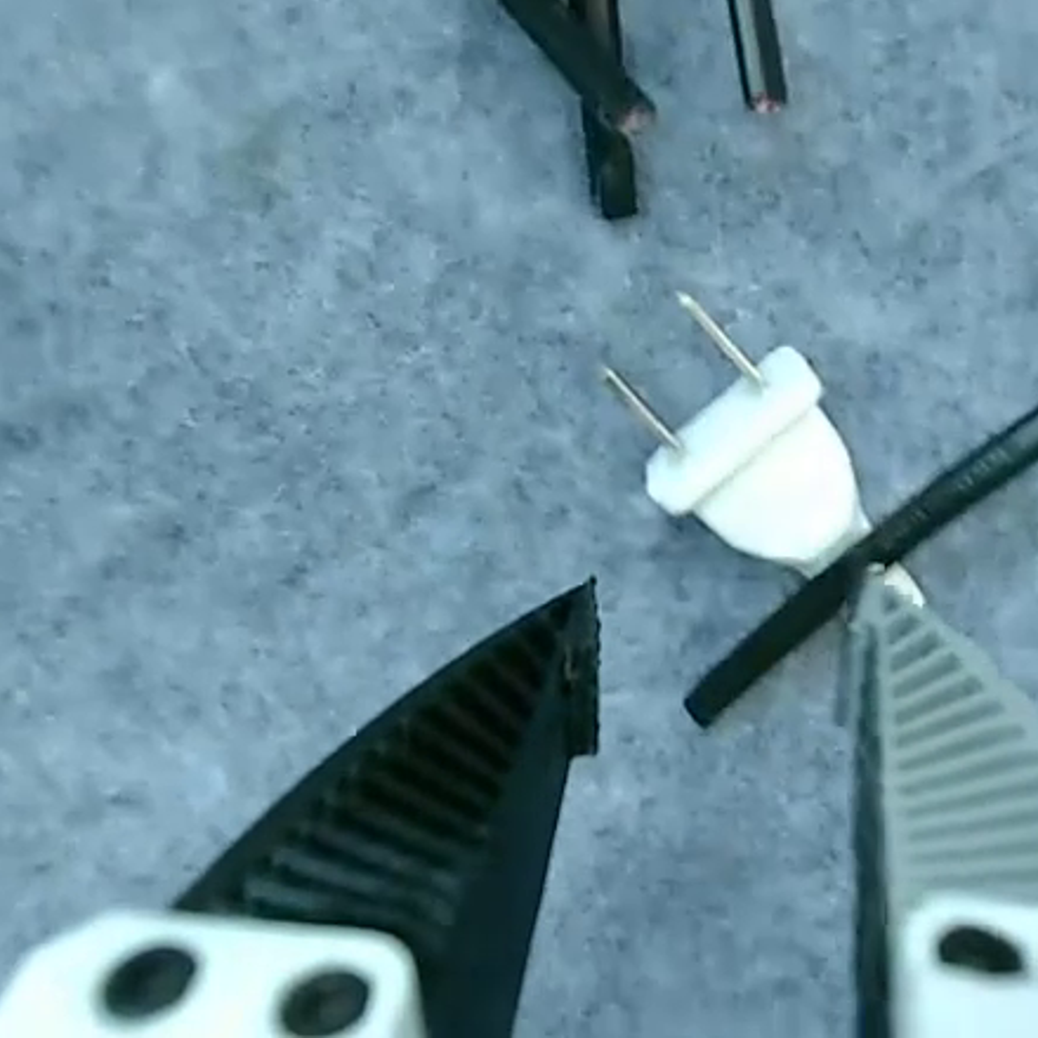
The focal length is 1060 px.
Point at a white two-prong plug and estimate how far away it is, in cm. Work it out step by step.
Position in the image: (760, 465)
Edges: (673, 513), (814, 373)
Apparent size = √((814 − 673)² + (513 − 373)²) = 199 px
Real size ≈ 2.3 cm
Depth = focal length × real size / apparent size = 1060 × 2.3 / 199 = 12.3 cm
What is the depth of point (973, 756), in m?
0.097
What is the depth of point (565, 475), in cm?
14.0
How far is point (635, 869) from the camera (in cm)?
16.2
